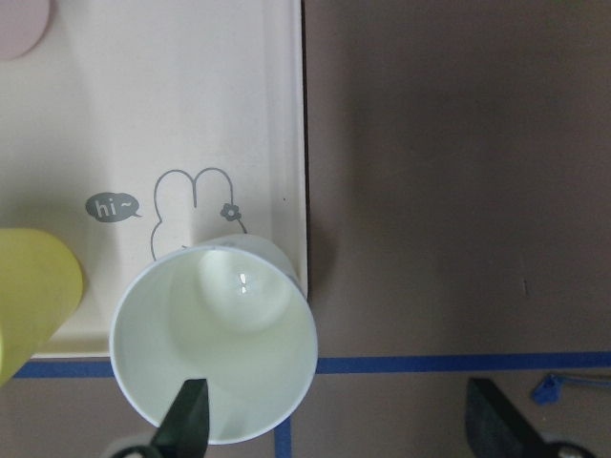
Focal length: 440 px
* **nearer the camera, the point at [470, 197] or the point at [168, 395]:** the point at [168, 395]
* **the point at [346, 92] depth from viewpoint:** 9 inches
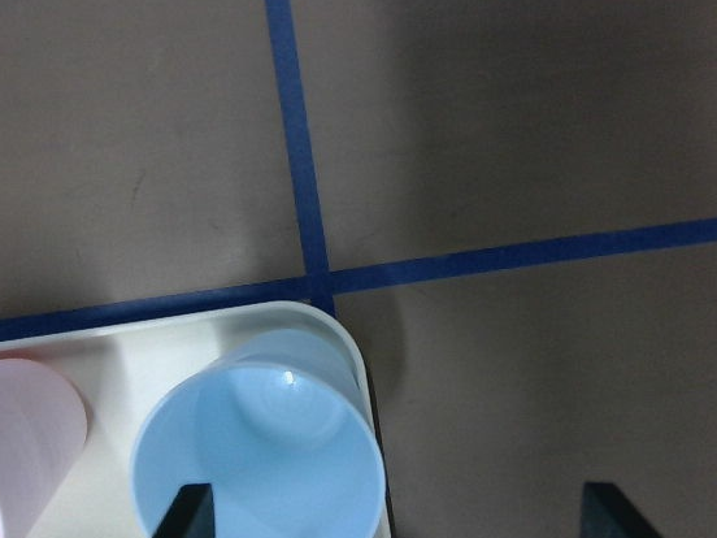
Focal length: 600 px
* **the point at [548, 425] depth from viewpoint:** 10 inches
